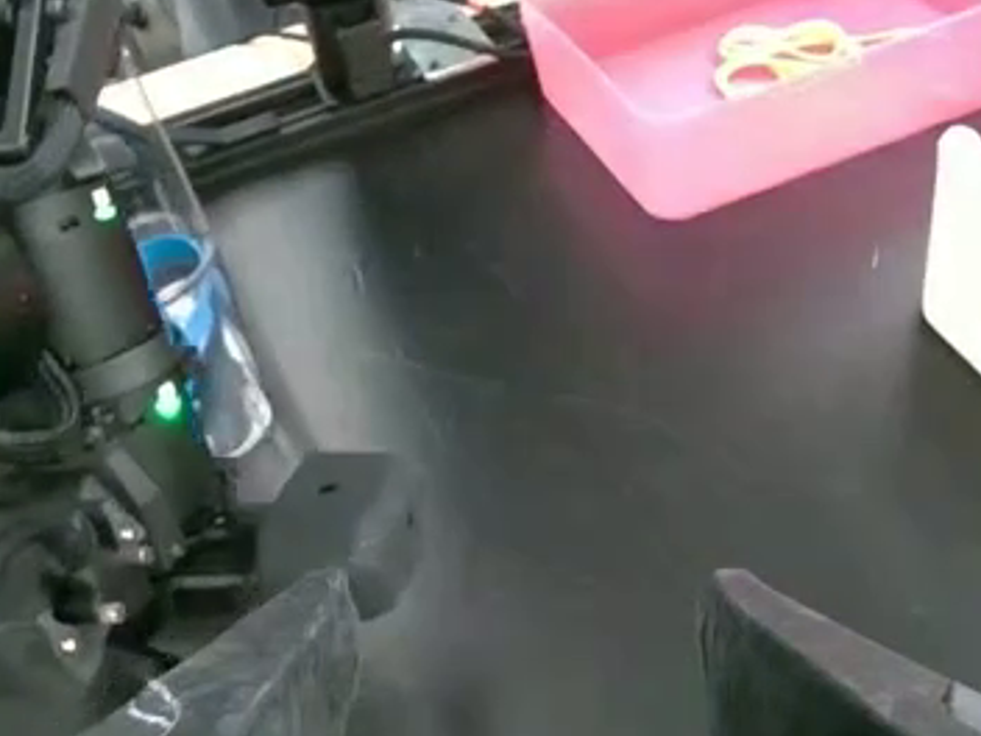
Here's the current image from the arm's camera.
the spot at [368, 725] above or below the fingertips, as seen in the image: Below
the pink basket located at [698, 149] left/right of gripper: Right
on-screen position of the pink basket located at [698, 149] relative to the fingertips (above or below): Above
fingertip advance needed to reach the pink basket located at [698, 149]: 37.6 cm
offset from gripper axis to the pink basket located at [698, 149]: 10.8 cm right, 4.4 cm up
